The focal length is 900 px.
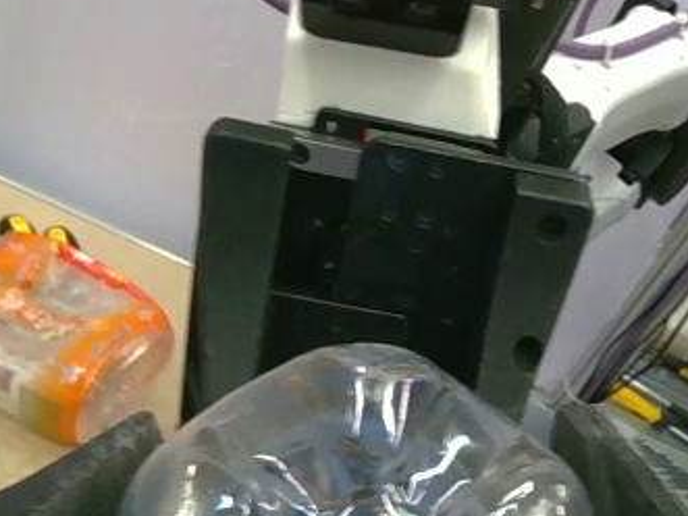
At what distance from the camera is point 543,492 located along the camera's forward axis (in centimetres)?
10.8

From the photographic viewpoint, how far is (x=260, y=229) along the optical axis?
22.5 cm

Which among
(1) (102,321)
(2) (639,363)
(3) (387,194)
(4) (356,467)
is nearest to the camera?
(4) (356,467)

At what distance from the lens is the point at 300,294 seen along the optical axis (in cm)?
24.0

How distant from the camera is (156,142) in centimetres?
85.0

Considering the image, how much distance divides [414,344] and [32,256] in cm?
47.7

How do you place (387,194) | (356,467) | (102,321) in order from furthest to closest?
1. (102,321)
2. (387,194)
3. (356,467)

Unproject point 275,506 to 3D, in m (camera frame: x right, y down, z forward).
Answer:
(-0.008, 0.030, 0.107)

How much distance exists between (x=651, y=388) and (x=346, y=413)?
1017 millimetres

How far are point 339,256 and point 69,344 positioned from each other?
39.8 centimetres

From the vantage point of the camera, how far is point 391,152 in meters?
0.23

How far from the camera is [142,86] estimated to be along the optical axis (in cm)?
82.4

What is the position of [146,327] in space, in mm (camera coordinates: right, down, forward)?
(-133, 48, 622)

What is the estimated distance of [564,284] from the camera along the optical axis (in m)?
0.23

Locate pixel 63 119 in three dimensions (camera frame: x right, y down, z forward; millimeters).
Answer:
(-255, -127, 848)

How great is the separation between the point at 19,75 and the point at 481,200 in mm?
702

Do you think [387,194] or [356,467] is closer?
[356,467]

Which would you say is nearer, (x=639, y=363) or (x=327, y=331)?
(x=327, y=331)

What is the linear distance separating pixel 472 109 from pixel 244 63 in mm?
597

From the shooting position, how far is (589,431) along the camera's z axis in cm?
12.7

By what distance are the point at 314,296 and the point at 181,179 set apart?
0.65 meters

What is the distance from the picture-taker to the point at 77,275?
25.70 inches
